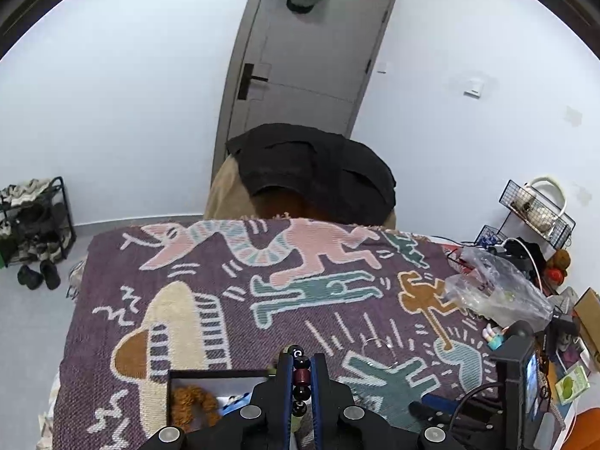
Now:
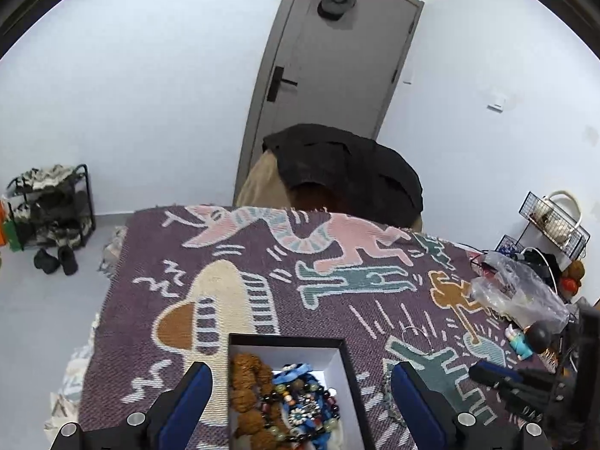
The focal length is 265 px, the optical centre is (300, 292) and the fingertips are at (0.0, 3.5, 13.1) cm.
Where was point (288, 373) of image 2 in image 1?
[235, 402]
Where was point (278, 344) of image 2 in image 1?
[219, 375]
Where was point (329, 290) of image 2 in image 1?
[285, 306]
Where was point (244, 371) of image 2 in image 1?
[182, 407]
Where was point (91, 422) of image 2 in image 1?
out of view
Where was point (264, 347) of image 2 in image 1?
[205, 379]
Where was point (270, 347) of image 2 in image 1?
[212, 379]
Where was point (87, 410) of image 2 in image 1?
[59, 441]
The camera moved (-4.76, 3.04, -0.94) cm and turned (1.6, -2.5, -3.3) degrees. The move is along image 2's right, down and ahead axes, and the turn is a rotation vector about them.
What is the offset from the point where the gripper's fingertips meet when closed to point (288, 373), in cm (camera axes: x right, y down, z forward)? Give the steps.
In image 1: (235, 402)
Lens distortion: too large to triangulate
Estimated depth ≈ 21.9 cm
Right of the camera ≈ -1.0 cm
Down from the camera ≈ 6.9 cm
From the fingertips = (right, down, depth) − fingertips = (-1.0, 6.9, 21.9) − (0.0, 3.5, 13.1) = (-1.0, 3.4, 8.8) cm
Between the fingers? no
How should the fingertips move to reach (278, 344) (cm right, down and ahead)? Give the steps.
In image 1: (219, 375)
Lens distortion: too large to triangulate
Estimated depth ≈ 22.3 cm
Right of the camera = (x − centre x) × depth ÷ focal length = (278 − 300) × 22.3 ÷ 265 = -1.9 cm
Down from the camera = (y − centre y) × depth ÷ focal length = (344 − 292) × 22.3 ÷ 265 = 4.4 cm
From the fingertips = (right, down, depth) − fingertips = (-1.9, 4.4, 22.3) − (0.0, 3.5, 13.1) = (-1.9, 0.9, 9.2) cm
Between the fingers? no
